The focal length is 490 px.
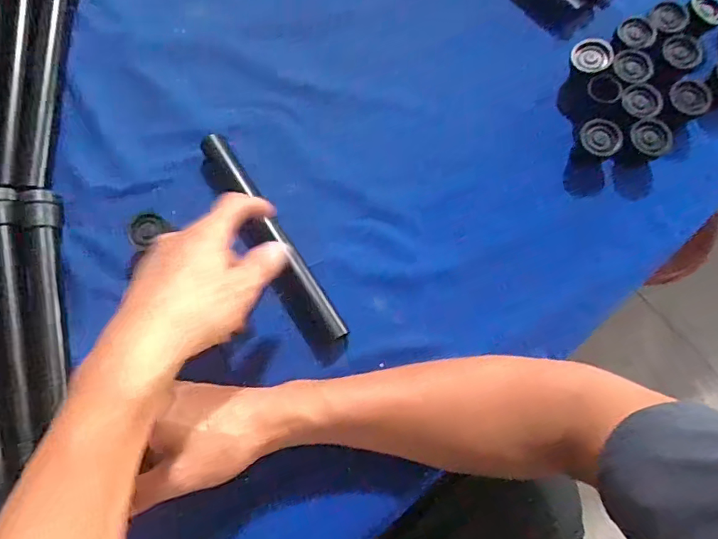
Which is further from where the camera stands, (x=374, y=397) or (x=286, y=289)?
(x=286, y=289)

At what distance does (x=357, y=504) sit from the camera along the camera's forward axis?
0.42 meters

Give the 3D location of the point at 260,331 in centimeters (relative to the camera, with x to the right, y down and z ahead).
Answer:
(-8.4, 5.3, 41.8)

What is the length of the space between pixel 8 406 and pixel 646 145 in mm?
559

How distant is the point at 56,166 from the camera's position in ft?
1.50

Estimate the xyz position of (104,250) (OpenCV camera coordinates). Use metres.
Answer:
(-0.229, -0.017, 0.444)

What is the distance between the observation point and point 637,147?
1.389 feet

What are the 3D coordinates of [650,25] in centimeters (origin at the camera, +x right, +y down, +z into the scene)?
(25.6, -21.4, 43.3)

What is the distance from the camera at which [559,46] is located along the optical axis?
1.500 ft

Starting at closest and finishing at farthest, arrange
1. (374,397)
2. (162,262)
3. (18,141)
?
(162,262) < (374,397) < (18,141)

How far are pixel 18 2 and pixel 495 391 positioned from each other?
0.56m

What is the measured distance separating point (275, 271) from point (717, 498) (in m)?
0.29

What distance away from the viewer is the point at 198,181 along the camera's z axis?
17.70 inches

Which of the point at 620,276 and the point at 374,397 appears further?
the point at 620,276

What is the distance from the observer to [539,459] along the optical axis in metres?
0.34

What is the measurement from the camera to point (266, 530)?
424mm

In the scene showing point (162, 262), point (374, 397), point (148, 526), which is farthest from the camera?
point (148, 526)

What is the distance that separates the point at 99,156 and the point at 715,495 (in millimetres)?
520

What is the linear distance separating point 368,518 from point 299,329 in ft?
0.56

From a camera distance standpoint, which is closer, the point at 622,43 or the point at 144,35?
the point at 622,43

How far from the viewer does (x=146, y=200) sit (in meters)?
0.45

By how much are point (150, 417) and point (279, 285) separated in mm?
180

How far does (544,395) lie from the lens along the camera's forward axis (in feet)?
1.07
